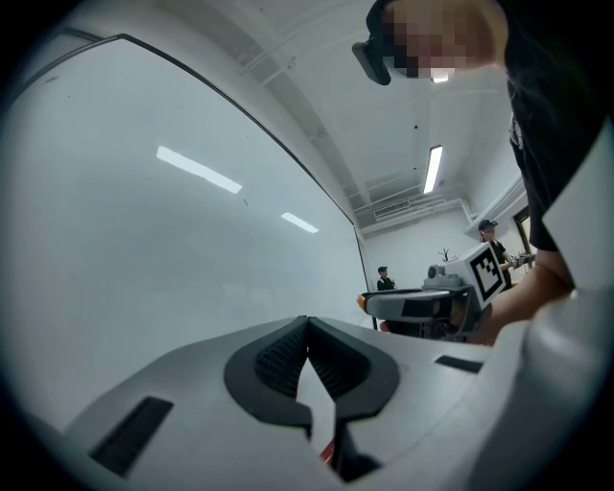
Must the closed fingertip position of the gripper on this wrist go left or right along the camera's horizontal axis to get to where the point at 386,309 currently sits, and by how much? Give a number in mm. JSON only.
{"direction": "right", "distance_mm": 86}

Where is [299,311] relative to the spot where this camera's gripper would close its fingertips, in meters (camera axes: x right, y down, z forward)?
(-0.021, 0.070, 0.145)

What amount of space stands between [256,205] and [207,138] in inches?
5.47

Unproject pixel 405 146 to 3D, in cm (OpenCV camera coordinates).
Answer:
(181.1, -182.2, 203.9)

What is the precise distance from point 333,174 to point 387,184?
1.394 meters

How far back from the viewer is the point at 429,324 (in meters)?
0.149

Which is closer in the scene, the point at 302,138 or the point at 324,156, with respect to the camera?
the point at 302,138

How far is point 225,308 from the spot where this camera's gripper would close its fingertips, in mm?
110

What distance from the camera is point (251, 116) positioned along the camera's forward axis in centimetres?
28.0

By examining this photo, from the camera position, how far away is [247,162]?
237mm

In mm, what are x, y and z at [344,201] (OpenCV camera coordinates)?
(828, -942, 3000)

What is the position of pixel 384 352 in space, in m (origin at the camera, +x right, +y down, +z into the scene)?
(0.037, 0.051, 0.054)

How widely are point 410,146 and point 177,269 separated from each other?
3364mm

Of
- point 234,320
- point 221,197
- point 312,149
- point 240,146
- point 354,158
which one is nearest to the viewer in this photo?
point 234,320

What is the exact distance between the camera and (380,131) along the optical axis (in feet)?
6.036

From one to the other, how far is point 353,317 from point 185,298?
0.528m

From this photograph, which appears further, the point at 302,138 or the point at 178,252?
the point at 302,138

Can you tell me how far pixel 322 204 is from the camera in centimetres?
51.5

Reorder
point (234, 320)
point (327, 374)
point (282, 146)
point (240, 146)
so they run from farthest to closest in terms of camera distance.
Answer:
point (282, 146) → point (240, 146) → point (234, 320) → point (327, 374)

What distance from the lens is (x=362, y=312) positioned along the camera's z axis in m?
0.599

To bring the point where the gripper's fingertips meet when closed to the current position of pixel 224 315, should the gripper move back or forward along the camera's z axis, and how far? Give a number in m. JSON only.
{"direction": "forward", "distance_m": 0.033}

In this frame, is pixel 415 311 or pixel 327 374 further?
pixel 415 311

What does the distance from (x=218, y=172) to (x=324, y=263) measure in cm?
32.4

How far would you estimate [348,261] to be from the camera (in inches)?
23.93

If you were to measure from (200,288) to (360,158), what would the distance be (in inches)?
117.52

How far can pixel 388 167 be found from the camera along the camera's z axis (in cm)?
253.6

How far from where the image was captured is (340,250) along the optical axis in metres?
0.544
